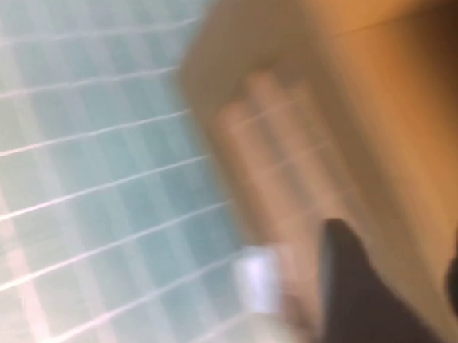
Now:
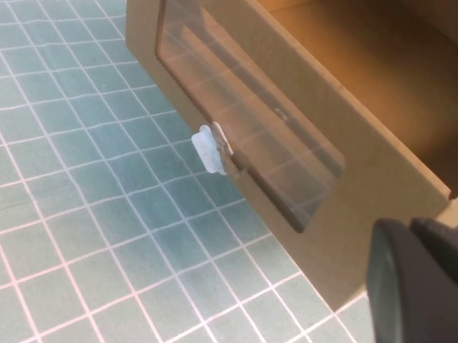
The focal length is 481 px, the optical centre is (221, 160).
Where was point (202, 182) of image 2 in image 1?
[210, 223]
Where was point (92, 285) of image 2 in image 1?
out of view
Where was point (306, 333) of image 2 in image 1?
out of view
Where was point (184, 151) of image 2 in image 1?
[192, 179]
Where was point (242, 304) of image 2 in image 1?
out of view
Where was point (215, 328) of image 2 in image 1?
out of view
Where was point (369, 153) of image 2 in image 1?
out of view
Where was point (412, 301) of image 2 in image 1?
on the gripper
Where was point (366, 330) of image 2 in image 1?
out of view
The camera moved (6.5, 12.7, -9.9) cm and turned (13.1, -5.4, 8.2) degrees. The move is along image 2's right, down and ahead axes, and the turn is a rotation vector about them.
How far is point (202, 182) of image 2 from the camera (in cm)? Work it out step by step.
Match in image 1: (210, 223)
Lens distortion: small
Corrected for the turn = (210, 223) rotated by (-13.1, 5.4, -8.2) degrees = (274, 338)
Shift in y = 338 - 182 = 156 px
Pixels from centre = 338 - 160 = 178 px
Depth = (focal length * move down - pixels from centre * move ahead) / shift = (481 * 12.7 - 178 * (-9.9)) / 156 = (6108.7 - (-1762.2)) / 156 = 7870.9 / 156 = 50.5 cm
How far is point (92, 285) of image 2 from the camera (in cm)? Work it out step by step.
Match in image 1: out of view, so can't triangulate
Depth: about 39.0 cm
